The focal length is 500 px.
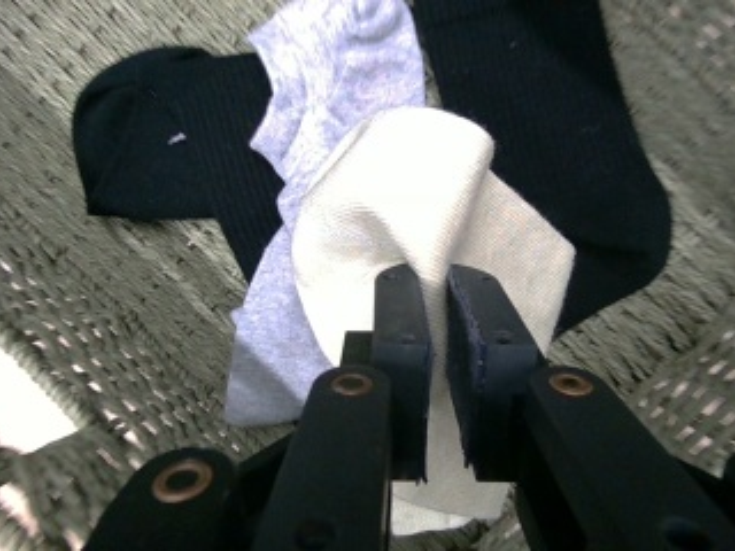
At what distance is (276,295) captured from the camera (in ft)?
0.66

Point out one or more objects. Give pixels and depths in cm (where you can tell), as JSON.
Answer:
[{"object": "light grey cloth", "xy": [341, 70], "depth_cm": 19.7}, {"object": "cream cloth", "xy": [396, 207]}]

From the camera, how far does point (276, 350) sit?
0.670 feet

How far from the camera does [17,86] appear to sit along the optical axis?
0.771 ft

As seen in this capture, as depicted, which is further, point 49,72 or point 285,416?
point 49,72

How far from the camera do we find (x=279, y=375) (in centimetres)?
20.5

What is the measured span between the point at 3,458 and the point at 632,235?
0.729ft

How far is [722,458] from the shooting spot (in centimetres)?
14.6

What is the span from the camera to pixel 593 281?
0.20 meters

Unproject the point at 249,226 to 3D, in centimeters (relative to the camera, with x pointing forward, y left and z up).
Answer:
(21.4, 5.0, 2.1)

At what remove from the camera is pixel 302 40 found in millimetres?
196

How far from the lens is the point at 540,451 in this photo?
6.7 centimetres

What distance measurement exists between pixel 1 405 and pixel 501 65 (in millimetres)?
210

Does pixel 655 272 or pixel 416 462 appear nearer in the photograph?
pixel 416 462

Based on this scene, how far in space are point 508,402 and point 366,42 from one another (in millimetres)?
168

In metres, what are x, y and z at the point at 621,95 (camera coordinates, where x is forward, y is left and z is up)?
(0.202, -0.106, 0.075)

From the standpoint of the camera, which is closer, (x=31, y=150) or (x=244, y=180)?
(x=244, y=180)

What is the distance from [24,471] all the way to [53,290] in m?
0.10
